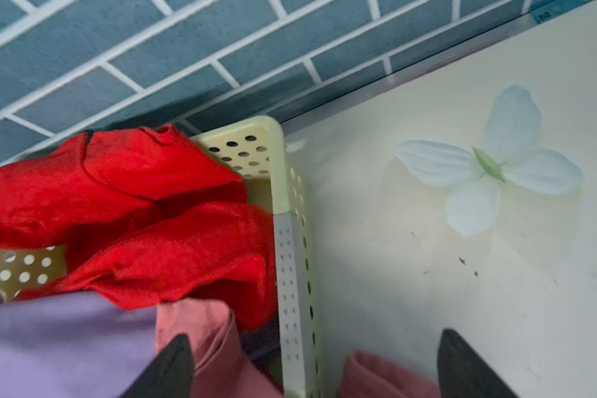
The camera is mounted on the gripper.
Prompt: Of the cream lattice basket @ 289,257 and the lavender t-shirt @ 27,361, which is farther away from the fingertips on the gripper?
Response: lavender t-shirt

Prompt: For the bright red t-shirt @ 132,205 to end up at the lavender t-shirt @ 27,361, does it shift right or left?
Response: left

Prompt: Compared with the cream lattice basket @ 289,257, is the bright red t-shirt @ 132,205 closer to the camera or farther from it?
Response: farther

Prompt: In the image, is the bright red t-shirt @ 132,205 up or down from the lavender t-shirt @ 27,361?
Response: up

